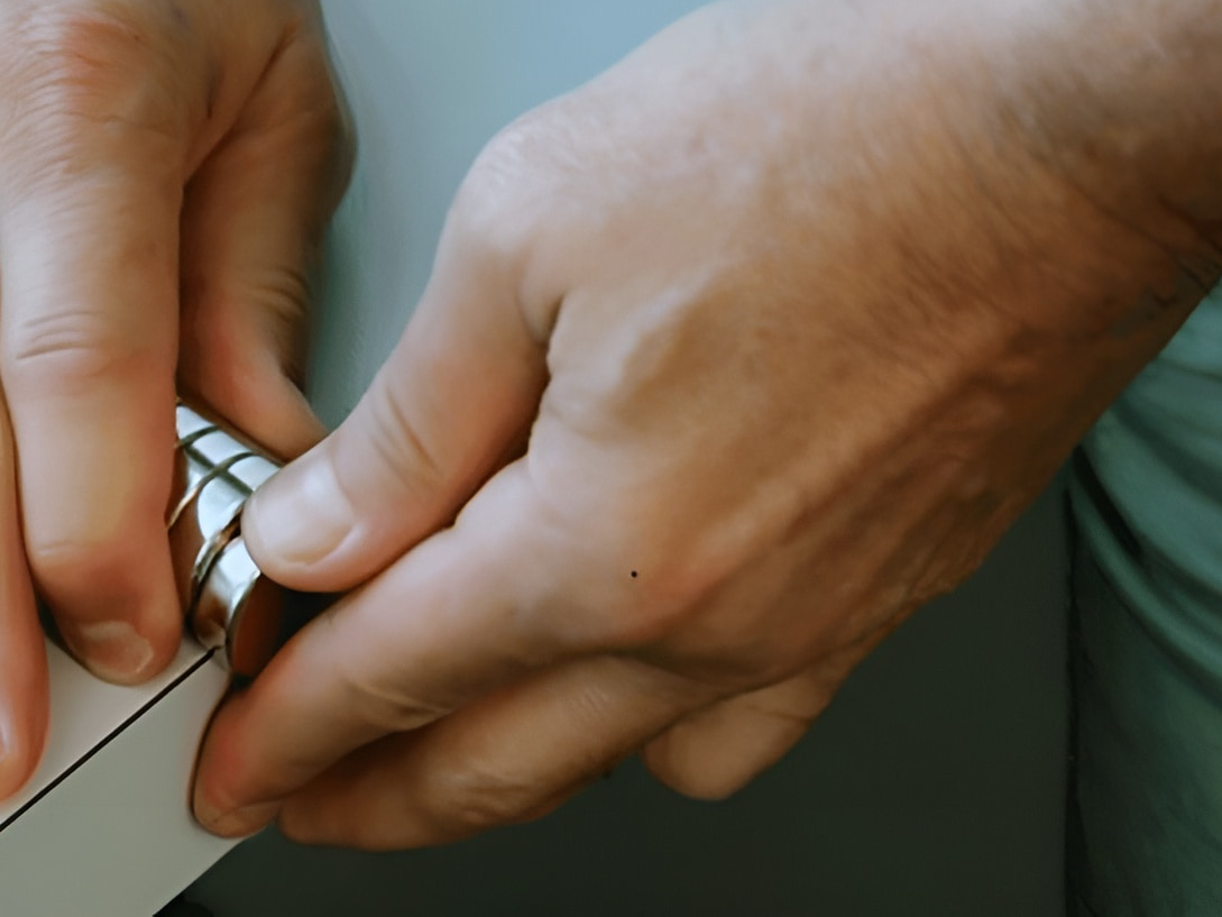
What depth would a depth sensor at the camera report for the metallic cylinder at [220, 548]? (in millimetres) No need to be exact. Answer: 213 millimeters
